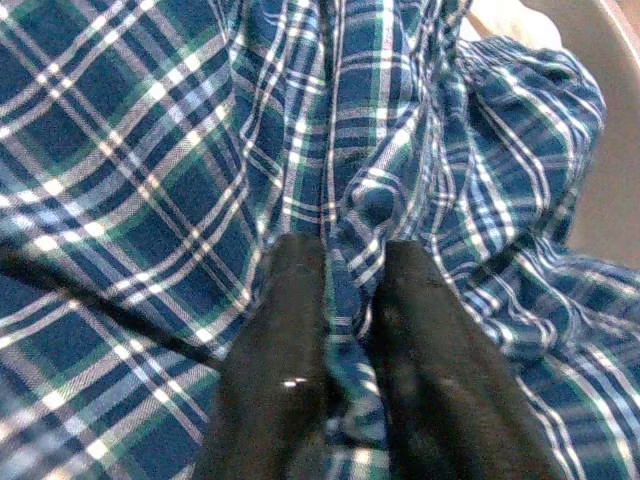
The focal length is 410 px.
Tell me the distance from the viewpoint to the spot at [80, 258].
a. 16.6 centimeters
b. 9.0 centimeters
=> b. 9.0 centimeters
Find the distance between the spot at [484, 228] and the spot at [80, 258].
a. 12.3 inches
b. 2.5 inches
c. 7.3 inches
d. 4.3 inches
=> d. 4.3 inches
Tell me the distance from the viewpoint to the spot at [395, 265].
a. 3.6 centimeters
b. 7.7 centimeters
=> b. 7.7 centimeters
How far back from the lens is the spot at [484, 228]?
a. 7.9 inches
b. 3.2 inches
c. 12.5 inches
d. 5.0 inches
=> d. 5.0 inches
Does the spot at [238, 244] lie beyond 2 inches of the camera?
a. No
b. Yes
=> b. Yes
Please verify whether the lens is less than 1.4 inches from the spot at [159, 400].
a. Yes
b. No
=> b. No
